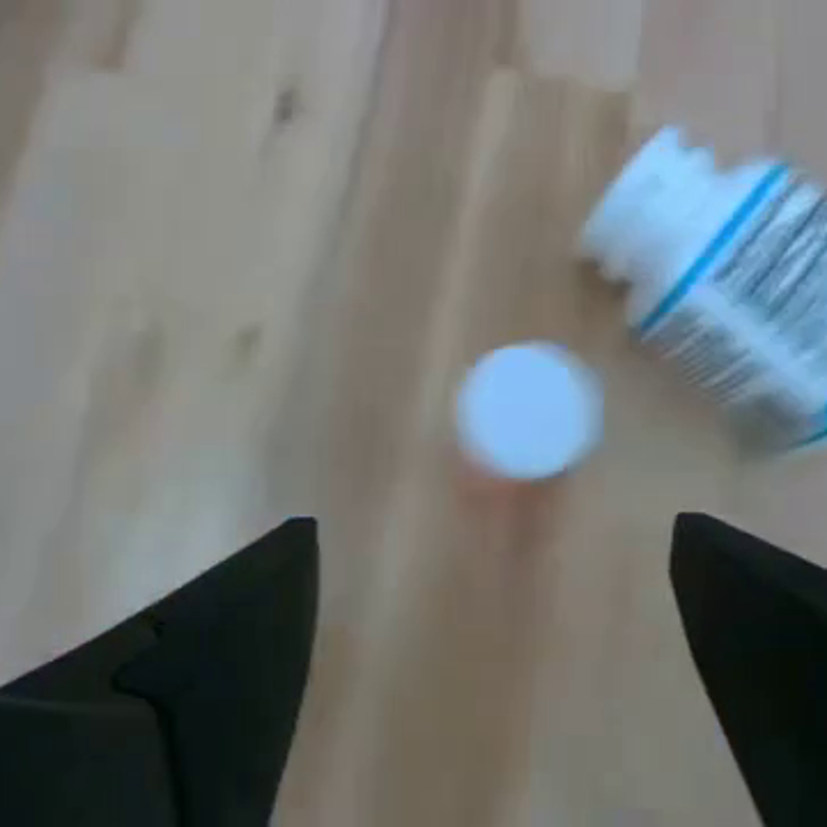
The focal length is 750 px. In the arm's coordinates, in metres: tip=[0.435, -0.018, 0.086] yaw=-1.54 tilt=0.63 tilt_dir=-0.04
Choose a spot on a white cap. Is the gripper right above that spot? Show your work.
White cap: at (529, 412)
Going straight down, the gripper lands at: (452, 587)
Gap right in the picture: about 0.011 m
Gap up in the picture: about 0.030 m
Picture right, in the arm's axes = (cos(yaw), sin(yaw)) = (cos(-1.54), sin(-1.54)) = (0.031, -1.000)
Picture up, in the arm's axes = (-sin(yaw), cos(yaw)) = (1.000, 0.031)
Move = gap right * picture right + gap up * picture up = 0.011 * (0.031, -1.000) + 0.030 * (1.000, 0.031) = (0.030, -0.010) m
Target = tip + move = (0.435, -0.018) + (0.030, -0.010) = (0.465, -0.028) m
Length of the move = sqrt(0.030^2 + (-0.010)^2) = 0.032 m
Lined up (within 0.02 m)? 0.032 >= 0.02, so no
